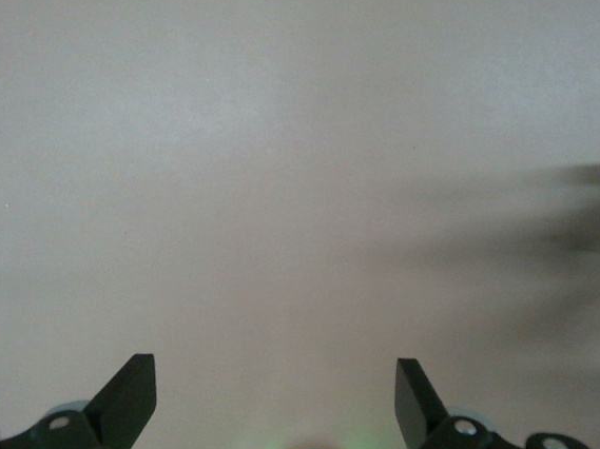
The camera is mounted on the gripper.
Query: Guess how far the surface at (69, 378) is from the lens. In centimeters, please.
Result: It's about 70.8 cm away.
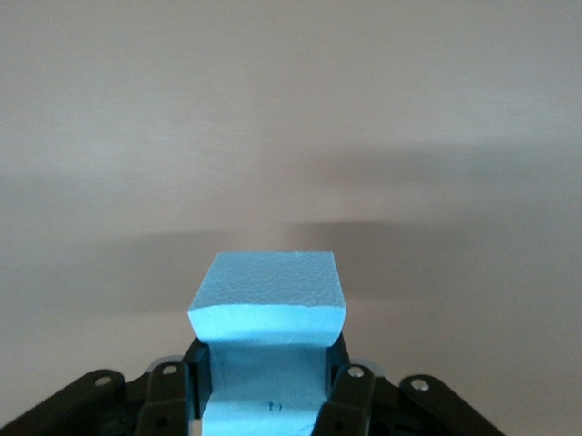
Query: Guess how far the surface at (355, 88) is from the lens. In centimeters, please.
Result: It's about 28.5 cm away.
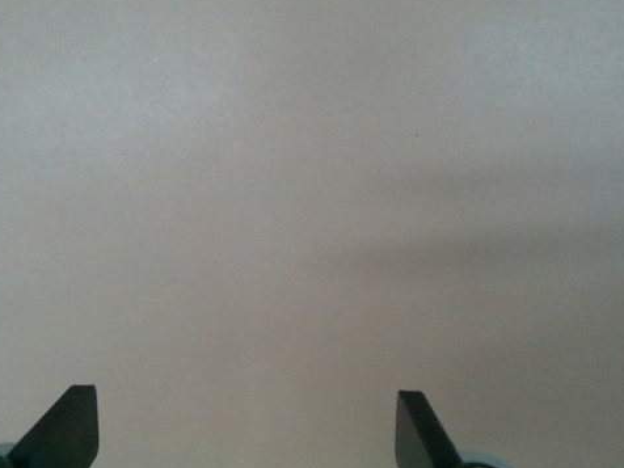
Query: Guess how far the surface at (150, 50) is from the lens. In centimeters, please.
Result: It's about 58.2 cm away.
